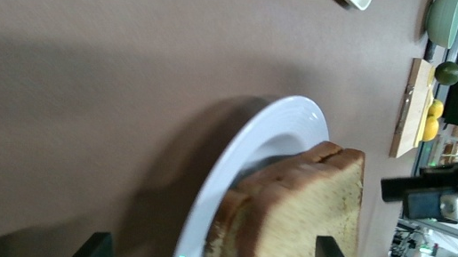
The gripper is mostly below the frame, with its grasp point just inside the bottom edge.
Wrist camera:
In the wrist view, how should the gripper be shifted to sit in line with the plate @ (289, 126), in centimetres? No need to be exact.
right 5 / up 5
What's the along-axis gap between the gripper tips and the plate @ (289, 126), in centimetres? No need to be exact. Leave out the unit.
10
